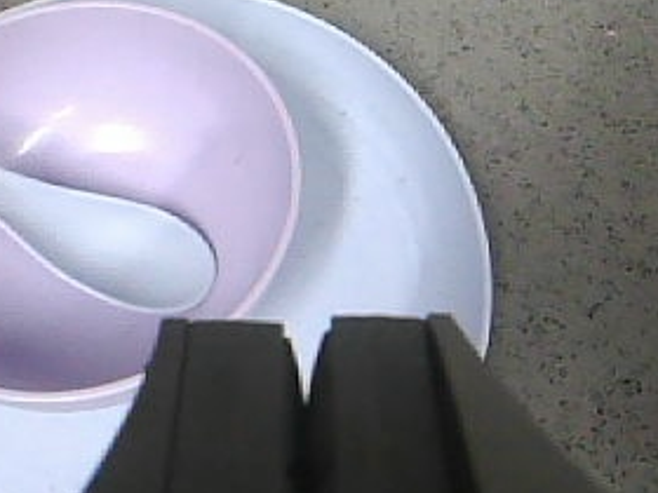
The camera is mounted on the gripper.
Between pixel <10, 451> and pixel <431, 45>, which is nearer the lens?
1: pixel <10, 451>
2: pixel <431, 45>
1
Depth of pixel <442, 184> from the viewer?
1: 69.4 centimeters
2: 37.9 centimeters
2
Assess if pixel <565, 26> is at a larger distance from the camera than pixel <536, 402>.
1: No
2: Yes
2
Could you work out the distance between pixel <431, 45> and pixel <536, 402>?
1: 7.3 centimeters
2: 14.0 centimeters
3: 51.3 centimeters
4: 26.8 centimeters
2
